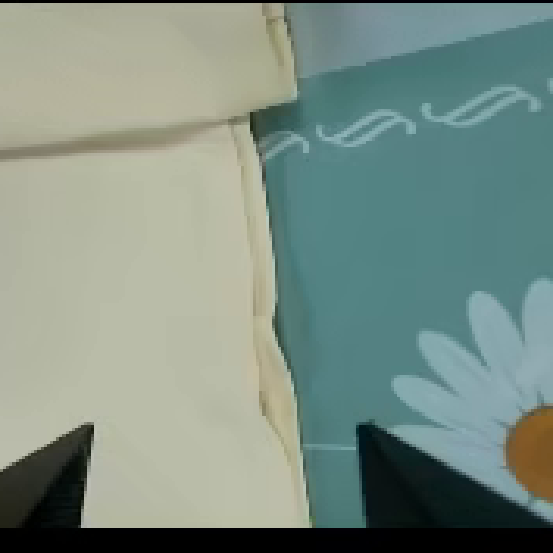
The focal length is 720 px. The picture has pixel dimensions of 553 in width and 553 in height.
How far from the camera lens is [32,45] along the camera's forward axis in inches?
10.61

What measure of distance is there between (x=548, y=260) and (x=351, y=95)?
3.10 inches

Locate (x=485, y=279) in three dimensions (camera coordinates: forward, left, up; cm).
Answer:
(23.3, -6.6, -0.1)

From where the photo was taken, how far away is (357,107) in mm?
232

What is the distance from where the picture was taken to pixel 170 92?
0.26m

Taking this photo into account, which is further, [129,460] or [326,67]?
[129,460]

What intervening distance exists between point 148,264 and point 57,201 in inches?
1.90

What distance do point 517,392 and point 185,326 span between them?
0.412 ft

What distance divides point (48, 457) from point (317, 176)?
13.1cm

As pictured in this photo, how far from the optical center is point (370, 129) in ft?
0.76

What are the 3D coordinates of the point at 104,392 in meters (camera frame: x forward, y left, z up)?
(0.317, 0.077, -0.052)

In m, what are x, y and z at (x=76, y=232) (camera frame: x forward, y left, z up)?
(0.294, 0.083, 0.018)

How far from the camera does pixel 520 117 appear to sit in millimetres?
214

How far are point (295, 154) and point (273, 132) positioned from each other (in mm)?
11

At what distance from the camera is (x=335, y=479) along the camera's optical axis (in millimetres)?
283

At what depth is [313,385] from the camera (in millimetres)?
272

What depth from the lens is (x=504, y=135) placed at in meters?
0.22

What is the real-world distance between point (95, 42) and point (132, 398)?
0.15m

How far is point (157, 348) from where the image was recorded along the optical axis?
0.30 m
